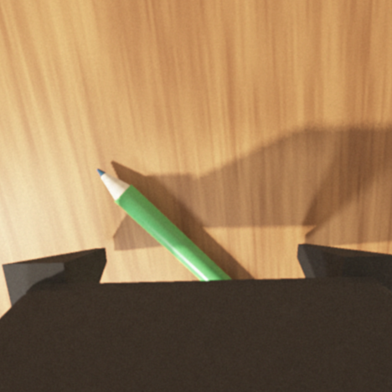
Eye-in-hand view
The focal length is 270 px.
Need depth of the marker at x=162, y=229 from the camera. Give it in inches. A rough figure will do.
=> I'd say 6 in.
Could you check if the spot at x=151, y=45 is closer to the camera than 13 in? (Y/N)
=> Y
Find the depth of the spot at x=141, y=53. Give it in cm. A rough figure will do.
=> About 13 cm.
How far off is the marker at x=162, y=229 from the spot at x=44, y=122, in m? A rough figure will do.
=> Best guess: 0.08 m.
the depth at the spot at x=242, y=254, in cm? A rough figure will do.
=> Maybe 16 cm.
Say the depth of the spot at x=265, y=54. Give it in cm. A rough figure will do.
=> Around 13 cm.
